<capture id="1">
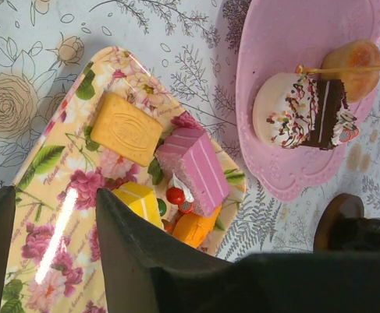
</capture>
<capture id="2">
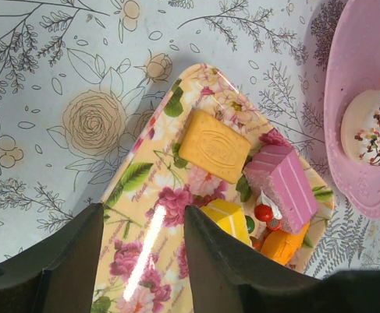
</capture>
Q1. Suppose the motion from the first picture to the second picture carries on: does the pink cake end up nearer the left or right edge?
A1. right

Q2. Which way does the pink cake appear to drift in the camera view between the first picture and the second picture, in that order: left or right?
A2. right

